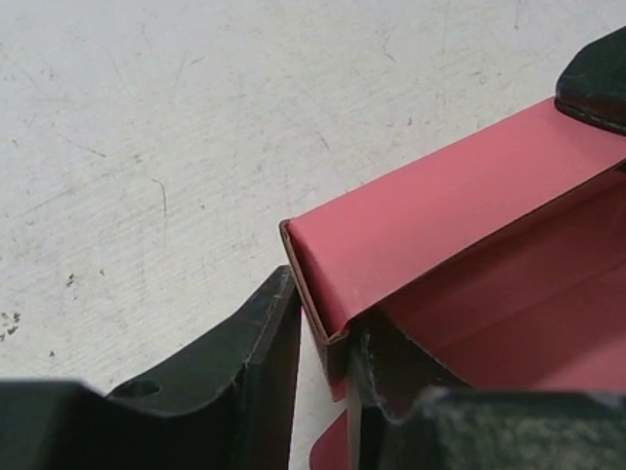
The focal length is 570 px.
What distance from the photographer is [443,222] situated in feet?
0.35

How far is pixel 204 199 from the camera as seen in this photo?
0.738ft

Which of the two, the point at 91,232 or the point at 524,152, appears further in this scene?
the point at 91,232

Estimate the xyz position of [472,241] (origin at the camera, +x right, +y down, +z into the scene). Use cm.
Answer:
(2.9, 0.1, 10.4)

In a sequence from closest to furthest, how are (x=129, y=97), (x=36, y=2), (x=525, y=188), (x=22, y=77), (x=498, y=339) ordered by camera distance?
(x=525, y=188) → (x=498, y=339) → (x=129, y=97) → (x=22, y=77) → (x=36, y=2)

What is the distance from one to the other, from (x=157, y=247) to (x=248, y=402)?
0.486 feet

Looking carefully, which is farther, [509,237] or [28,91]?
[28,91]

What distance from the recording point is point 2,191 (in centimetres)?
24.6

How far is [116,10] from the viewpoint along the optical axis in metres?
0.30

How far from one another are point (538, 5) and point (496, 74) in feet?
0.16

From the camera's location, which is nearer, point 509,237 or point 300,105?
point 509,237

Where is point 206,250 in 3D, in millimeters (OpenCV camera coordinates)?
(-39, 5, 212)

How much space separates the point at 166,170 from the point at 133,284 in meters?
0.05

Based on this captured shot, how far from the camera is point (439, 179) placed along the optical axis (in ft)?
0.36

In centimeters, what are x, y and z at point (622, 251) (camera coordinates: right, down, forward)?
(10.0, 0.5, 17.8)

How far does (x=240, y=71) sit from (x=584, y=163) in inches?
7.35

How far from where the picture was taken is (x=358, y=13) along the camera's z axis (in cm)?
26.6

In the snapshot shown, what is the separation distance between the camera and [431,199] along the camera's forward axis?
109 mm

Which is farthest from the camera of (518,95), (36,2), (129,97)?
(36,2)

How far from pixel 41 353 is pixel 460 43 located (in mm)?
207

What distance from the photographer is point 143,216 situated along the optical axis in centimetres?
22.5

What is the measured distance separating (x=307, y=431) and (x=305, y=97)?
138 millimetres

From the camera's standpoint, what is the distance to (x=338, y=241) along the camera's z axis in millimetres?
107
